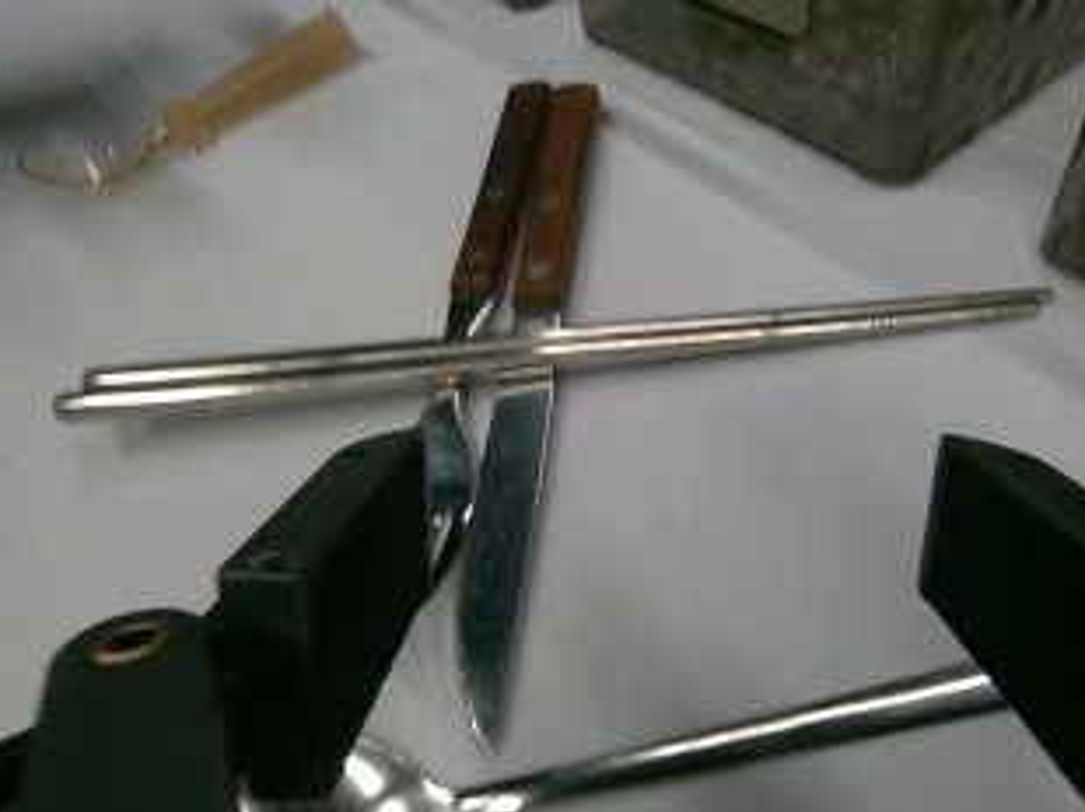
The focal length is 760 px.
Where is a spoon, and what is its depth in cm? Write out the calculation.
Location: (92, 162)
Endpoints: (46, 182), (350, 41)
Size in the image = sqrt((350 - 46)^2 + (182 - 41)^2) = 335 px
Actual size: about 12.9 cm
Distance from the camera = focal length * actual size / size in the image = 760 * 12.9 / 335 = 29.3 cm
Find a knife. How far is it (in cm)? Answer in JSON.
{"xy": [505, 502], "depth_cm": 16.7}
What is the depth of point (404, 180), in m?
0.25
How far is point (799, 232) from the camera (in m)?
0.21
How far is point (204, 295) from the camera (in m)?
0.23
